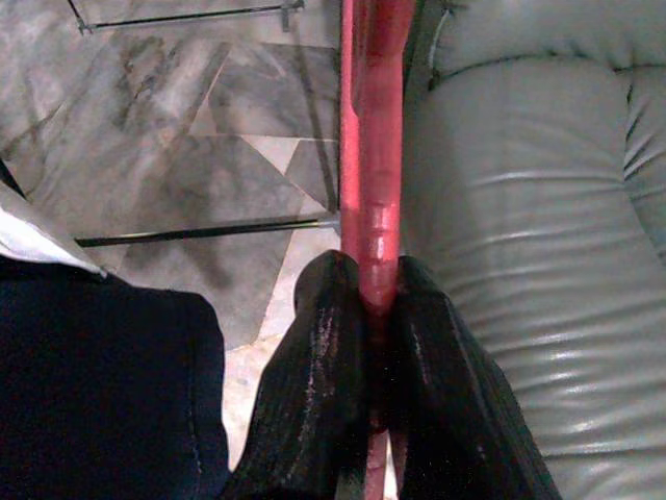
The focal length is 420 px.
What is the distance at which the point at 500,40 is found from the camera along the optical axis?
0.464 m

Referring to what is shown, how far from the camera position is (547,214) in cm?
43.1

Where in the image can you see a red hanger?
(372, 156)

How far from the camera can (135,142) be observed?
1050 mm

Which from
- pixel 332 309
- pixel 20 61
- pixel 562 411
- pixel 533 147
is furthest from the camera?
pixel 20 61

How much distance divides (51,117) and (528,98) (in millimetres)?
1109

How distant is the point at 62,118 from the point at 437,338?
1258 millimetres

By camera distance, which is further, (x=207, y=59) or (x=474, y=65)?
(x=207, y=59)

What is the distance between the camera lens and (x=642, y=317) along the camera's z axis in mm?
402

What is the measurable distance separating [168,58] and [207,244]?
583mm

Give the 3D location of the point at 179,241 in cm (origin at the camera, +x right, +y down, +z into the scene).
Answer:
(-34.1, -0.9, 93.2)

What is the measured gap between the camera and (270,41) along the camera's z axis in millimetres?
1183

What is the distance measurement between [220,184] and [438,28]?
26.23 inches

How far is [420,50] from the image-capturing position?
508 mm

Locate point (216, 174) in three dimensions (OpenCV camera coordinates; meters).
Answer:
(-0.281, -0.170, 1.016)

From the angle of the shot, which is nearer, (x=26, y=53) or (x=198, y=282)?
(x=198, y=282)

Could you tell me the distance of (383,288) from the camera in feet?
0.240

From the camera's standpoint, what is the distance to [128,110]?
42.76 inches
